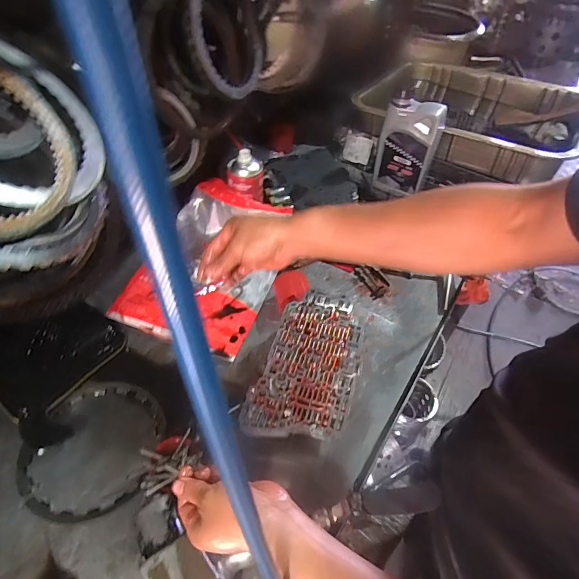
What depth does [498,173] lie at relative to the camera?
0.784m

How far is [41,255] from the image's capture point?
337 millimetres

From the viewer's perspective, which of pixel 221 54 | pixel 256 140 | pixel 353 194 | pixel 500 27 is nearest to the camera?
pixel 221 54

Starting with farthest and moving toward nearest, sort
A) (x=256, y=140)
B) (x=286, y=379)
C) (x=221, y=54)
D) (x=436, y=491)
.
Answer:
(x=256, y=140) > (x=221, y=54) > (x=286, y=379) > (x=436, y=491)

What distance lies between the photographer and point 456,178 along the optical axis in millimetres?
837

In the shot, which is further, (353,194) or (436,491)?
(353,194)

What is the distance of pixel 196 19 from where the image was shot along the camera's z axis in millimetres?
527

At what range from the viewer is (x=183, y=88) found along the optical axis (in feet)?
1.926

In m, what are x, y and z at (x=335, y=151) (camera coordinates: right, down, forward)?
(0.113, -0.340, 0.936)

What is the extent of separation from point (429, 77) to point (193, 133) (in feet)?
2.335

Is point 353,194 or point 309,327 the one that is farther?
point 353,194

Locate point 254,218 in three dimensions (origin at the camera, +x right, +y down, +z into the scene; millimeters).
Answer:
(-43, -87, 464)

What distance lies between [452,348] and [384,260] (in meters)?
1.236

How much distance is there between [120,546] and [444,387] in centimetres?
123.3

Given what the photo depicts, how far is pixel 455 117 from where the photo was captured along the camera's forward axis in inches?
40.42

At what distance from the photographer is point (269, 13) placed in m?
0.629

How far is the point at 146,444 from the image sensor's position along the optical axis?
0.555m

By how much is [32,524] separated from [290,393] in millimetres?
370

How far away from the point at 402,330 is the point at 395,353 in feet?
0.155

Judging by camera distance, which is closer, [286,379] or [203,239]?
[286,379]

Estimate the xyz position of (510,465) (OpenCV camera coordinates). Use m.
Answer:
(0.168, 0.134, 0.289)

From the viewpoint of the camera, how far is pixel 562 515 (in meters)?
0.233

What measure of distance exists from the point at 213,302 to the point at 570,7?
1.279 metres
